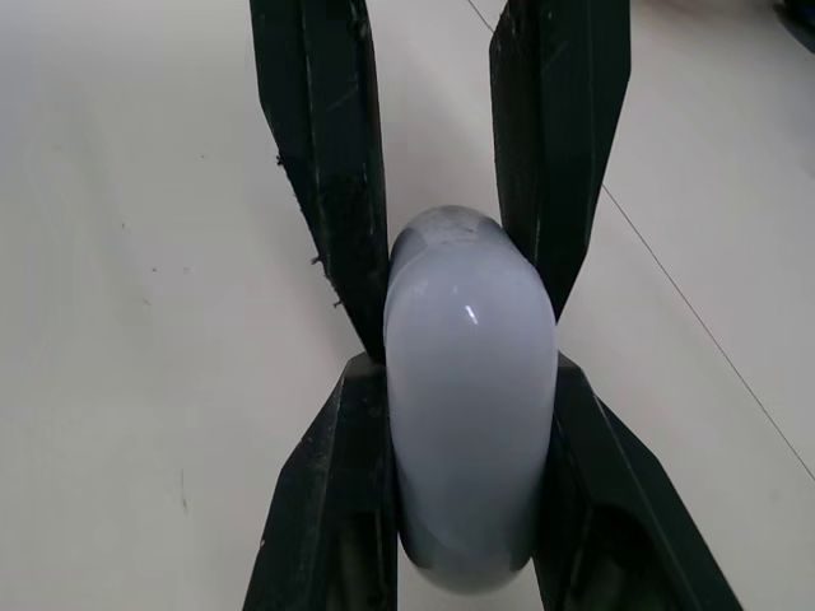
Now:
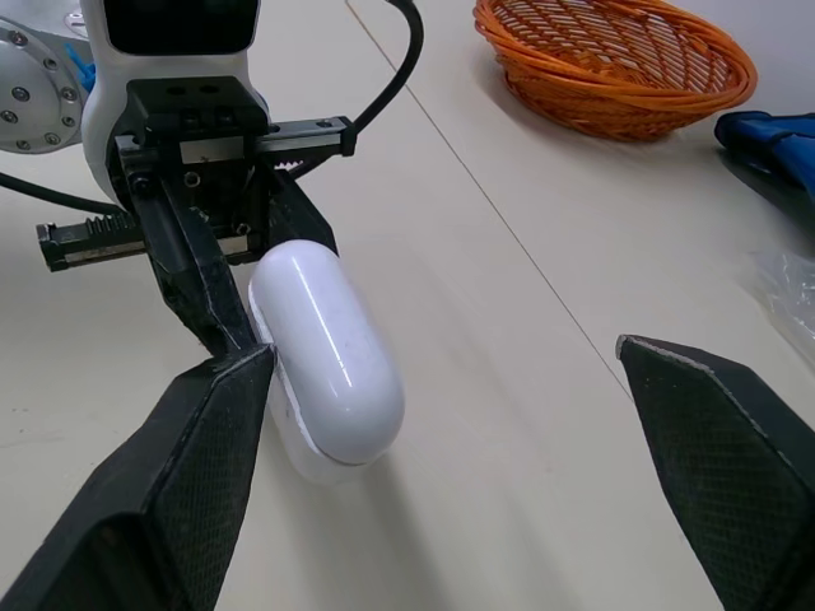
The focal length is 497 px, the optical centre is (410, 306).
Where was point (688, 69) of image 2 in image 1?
out of view
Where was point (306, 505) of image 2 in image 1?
hidden
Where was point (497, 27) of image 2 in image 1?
out of view
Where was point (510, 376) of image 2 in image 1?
hidden
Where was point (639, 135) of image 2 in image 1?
out of view
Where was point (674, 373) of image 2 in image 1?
on the gripper
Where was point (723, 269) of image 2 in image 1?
[787, 157]
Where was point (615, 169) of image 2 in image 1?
[657, 27]
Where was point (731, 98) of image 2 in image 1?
out of view
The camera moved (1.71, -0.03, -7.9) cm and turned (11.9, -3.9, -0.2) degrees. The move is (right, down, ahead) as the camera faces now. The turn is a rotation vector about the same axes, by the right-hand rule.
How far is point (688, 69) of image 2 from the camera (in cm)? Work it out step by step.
Match in image 1: out of view, so can't triangulate
Depth by eye ~ 54.2 cm
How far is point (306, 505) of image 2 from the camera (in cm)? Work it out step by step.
Match in image 1: hidden, so can't triangulate
Depth by eye ~ 21.3 cm
